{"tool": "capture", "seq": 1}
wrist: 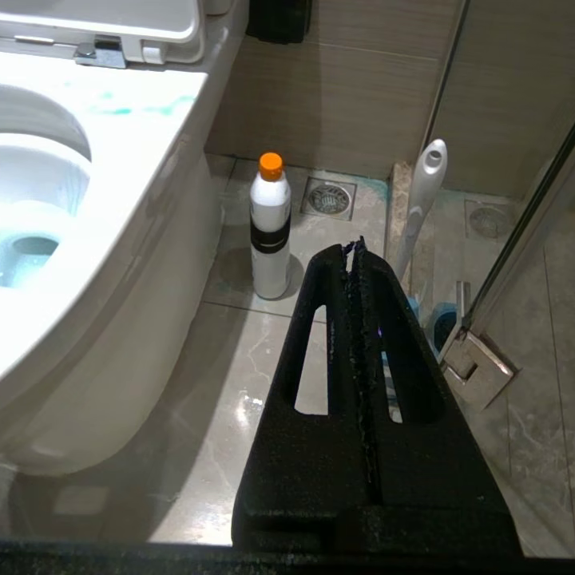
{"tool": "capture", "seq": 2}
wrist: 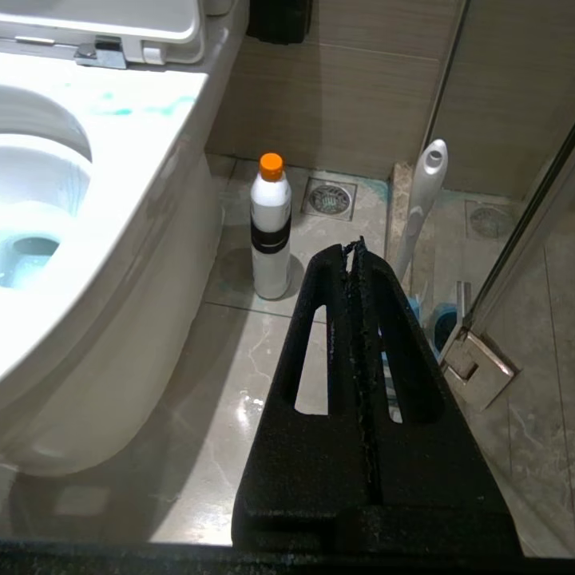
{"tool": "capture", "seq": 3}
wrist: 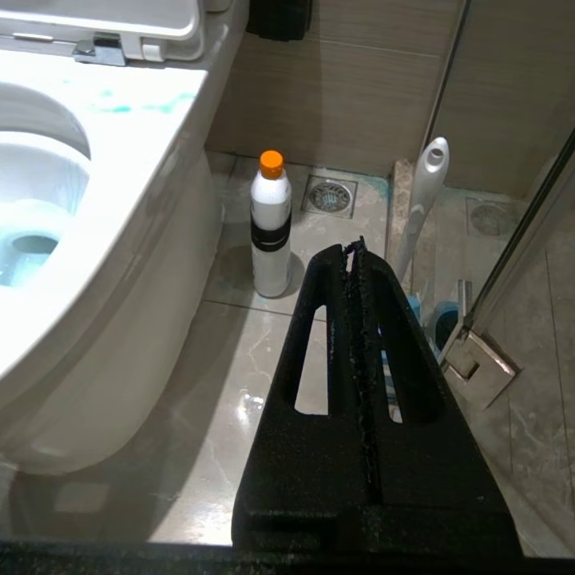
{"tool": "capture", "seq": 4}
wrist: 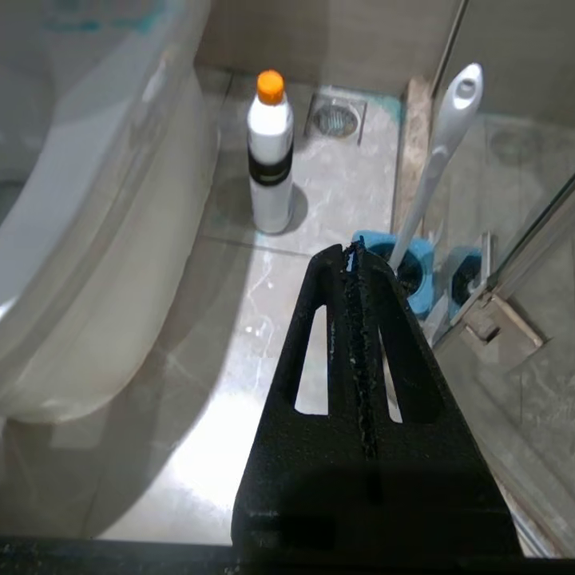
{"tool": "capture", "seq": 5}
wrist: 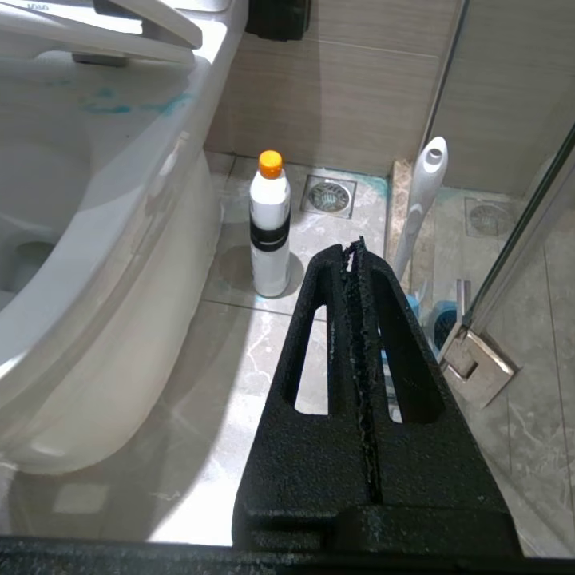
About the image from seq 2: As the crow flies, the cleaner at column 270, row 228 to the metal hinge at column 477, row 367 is 0.360 m.
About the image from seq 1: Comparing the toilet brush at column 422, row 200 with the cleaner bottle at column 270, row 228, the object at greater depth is the cleaner bottle.
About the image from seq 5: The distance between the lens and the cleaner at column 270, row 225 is 0.742 m.
